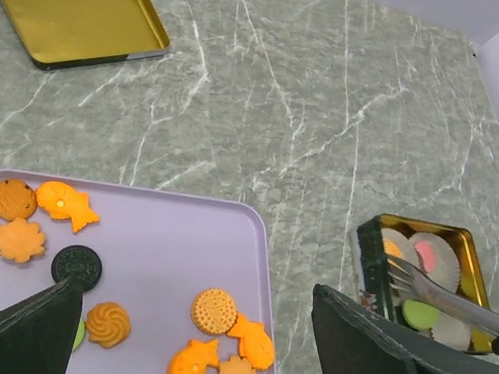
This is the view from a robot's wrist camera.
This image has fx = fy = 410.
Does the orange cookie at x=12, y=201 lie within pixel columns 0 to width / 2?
yes

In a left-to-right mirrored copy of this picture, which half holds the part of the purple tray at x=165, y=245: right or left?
right

